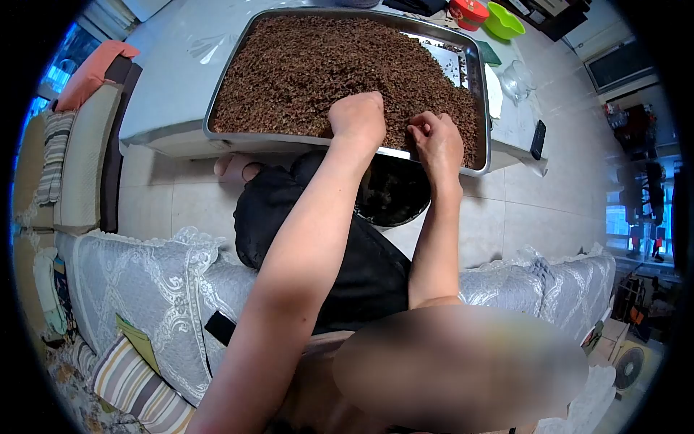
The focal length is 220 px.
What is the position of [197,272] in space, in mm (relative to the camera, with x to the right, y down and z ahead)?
(-417, 139, 499)

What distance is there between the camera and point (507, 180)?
884 millimetres

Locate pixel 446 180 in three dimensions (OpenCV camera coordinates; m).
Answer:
(0.147, -0.064, 0.310)

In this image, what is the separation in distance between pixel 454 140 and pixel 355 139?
174 mm

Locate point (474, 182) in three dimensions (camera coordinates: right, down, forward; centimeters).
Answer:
(54.1, -17.3, 84.4)

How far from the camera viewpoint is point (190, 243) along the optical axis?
53.3 cm

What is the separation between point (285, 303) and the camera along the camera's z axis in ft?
0.723

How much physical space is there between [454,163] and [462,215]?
68.4 cm

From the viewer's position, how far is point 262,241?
278 millimetres

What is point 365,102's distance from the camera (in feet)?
0.930

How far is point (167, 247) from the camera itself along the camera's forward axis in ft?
1.541

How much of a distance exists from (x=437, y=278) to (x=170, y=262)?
2.058 feet

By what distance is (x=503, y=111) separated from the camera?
439 millimetres

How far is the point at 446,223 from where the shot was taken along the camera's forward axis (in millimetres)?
326

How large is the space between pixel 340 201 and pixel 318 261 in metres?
0.071

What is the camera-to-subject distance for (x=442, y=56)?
1.304 ft
